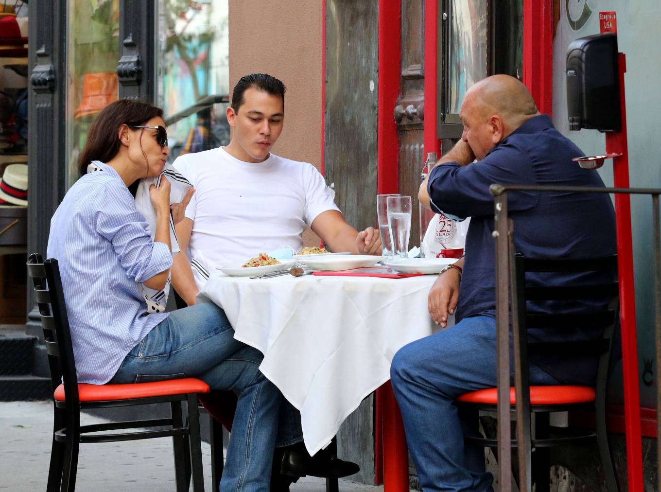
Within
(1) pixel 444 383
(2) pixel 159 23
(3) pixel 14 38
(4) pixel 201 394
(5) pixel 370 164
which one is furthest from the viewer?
(3) pixel 14 38

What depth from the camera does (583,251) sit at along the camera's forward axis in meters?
6.29

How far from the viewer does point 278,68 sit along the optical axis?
12.0 m

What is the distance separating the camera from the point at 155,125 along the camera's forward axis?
24.6 feet

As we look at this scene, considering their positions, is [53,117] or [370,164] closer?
[370,164]

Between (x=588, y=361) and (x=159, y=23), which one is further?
(x=159, y=23)

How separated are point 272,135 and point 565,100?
1381mm

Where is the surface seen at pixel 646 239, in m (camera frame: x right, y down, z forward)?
(1.12, -0.02, 7.32)

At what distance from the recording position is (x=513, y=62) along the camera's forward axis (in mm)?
9164

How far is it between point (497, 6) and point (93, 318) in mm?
3079

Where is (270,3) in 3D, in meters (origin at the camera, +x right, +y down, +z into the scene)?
(-0.35, -1.43, 12.12)

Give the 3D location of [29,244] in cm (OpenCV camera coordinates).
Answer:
(-230, -1, 1576)

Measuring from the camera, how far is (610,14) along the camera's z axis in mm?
5926

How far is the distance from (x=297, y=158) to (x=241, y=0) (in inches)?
55.9

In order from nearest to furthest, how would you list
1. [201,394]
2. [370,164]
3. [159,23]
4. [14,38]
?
[201,394], [370,164], [159,23], [14,38]

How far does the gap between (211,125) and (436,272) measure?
277 inches

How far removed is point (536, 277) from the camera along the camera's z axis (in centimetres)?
624

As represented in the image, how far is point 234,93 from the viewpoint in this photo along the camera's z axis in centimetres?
905

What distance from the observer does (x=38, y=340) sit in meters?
15.4

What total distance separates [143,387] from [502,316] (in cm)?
224

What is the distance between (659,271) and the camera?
5.39 meters

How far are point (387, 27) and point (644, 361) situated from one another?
3.34 meters

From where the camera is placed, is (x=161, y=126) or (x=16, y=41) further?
(x=16, y=41)
